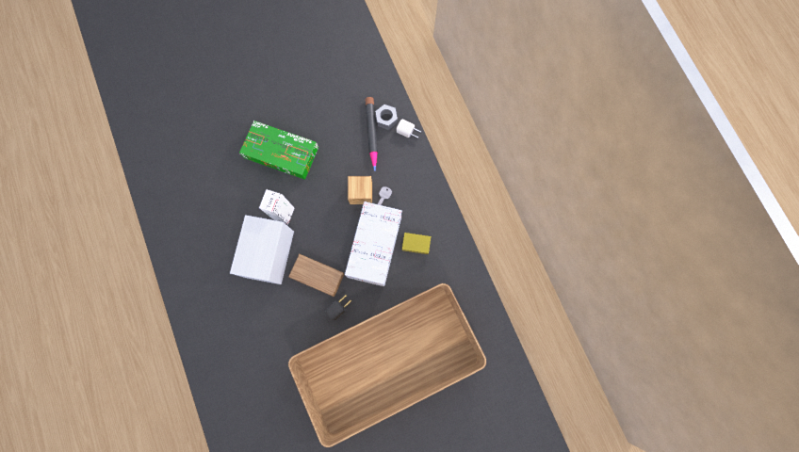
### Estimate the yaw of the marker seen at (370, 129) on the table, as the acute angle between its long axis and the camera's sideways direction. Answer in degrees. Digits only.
85

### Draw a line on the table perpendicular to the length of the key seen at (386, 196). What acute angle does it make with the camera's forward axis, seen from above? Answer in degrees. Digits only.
63

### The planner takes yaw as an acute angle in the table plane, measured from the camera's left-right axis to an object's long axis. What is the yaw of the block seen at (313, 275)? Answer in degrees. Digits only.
23

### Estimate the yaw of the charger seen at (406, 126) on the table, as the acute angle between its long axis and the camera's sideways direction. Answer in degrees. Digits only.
27

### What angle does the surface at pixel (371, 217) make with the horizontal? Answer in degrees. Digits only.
0

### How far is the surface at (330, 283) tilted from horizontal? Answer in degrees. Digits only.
1

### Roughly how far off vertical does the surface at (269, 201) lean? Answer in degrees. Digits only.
90

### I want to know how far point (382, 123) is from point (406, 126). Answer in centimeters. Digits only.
4.7

